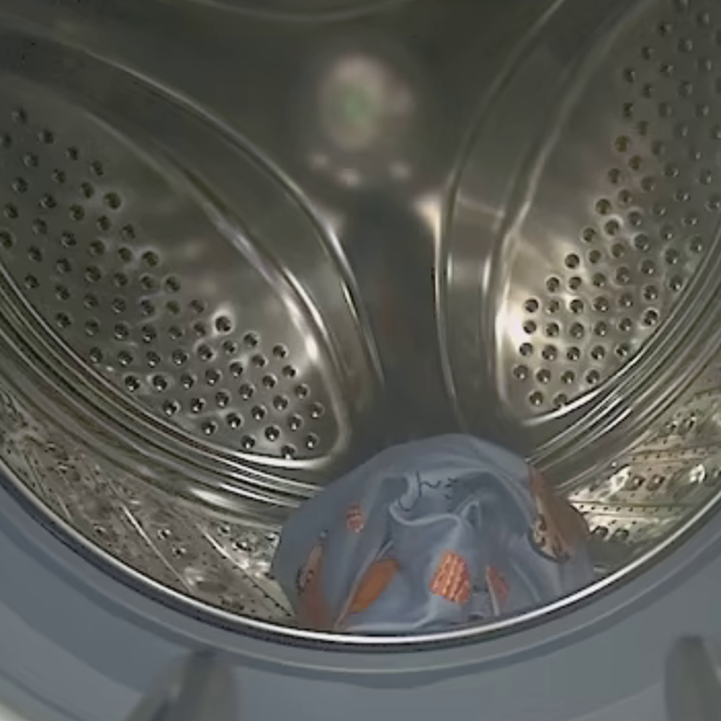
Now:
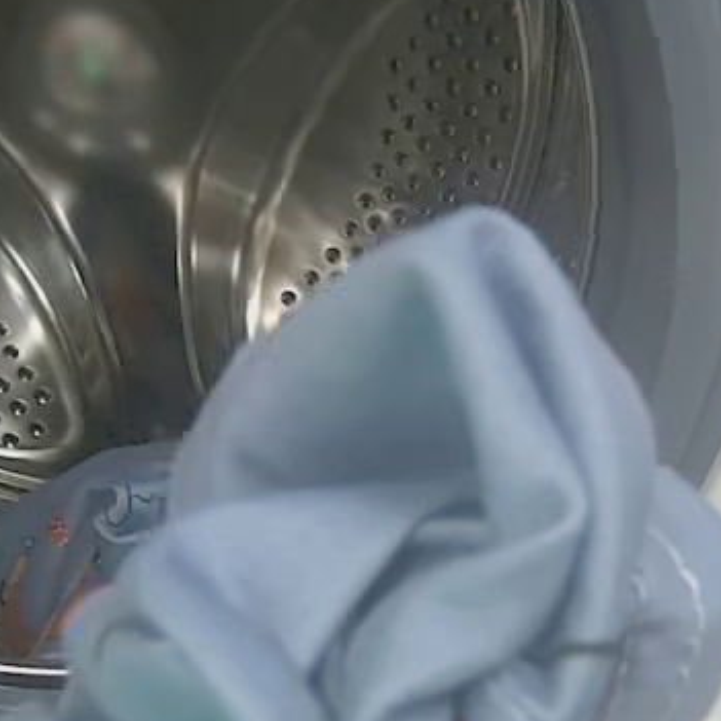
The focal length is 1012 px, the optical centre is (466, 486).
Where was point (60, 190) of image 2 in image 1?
[333, 220]
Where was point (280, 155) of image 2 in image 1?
[526, 171]
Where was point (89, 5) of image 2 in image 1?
[356, 51]
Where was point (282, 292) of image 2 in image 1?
[525, 301]
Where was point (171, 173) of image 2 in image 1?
[428, 197]
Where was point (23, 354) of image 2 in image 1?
[299, 373]
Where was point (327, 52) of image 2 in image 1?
[567, 70]
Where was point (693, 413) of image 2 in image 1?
out of view
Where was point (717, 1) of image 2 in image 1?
out of view
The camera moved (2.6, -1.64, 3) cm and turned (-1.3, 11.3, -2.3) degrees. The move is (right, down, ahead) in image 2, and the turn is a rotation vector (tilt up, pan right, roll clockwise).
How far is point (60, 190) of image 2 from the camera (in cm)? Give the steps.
In image 1: (333, 220)
Lens distortion: small
Without the rotation = (333, 220) rotated by (1.3, -11.3, 2.3) degrees = (132, 173)
Disparity in x = 132 - 60 = 72 px
Pixels from centre = 132 - 466 = -334 px
Depth = (focal length × move right - pixels from centre × move ahead) / disparity = (1012 × 2.6 - (-334) × 3) / 72 = (2631.2 - (-1002)) / 72 = 3633.2 / 72 = 50.5 cm
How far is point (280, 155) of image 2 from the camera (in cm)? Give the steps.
In image 1: (526, 171)
Lens distortion: small
Without the rotation = (526, 171) rotated by (1.3, -11.3, 2.3) degrees = (339, 142)
Disparity in x = 339 - 280 = 59 px
Pixels from centre = 339 - 466 = -127 px
Depth = (focal length × move right - pixels from centre × move ahead) / disparity = (1012 × 2.6 - (-127) × 3) / 59 = (2631.2 - (-381)) / 59 = 3012.2 / 59 = 51.1 cm
